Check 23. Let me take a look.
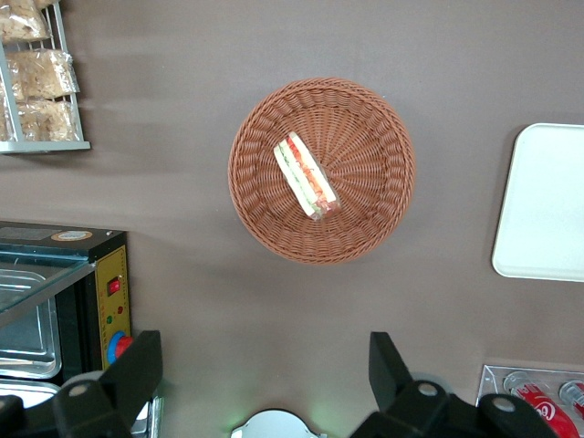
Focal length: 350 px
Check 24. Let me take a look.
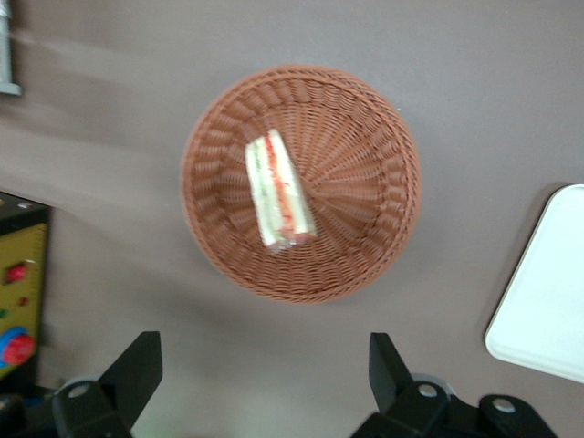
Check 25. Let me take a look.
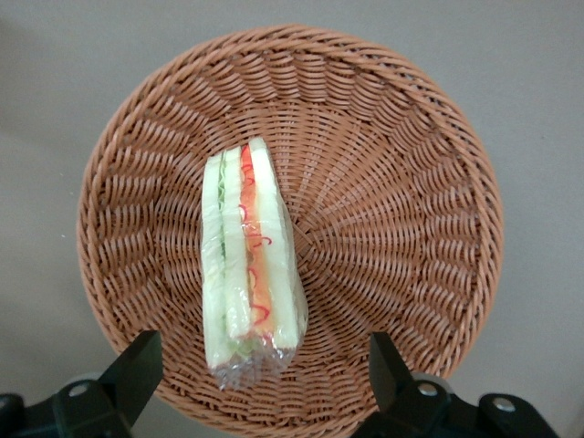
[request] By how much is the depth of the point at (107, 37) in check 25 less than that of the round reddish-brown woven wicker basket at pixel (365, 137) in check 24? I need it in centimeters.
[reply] 17.2 cm
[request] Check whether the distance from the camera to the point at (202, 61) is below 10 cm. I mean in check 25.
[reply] no
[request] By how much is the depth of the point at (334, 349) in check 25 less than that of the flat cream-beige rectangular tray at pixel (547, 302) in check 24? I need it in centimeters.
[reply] 19.8 cm
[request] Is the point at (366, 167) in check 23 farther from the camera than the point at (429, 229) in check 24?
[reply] yes
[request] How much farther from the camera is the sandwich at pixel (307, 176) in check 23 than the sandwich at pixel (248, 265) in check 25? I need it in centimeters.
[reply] 32.2 cm
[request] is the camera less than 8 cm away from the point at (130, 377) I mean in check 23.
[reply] no
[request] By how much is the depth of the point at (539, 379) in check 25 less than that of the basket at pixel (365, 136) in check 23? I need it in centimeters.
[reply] 26.8 cm
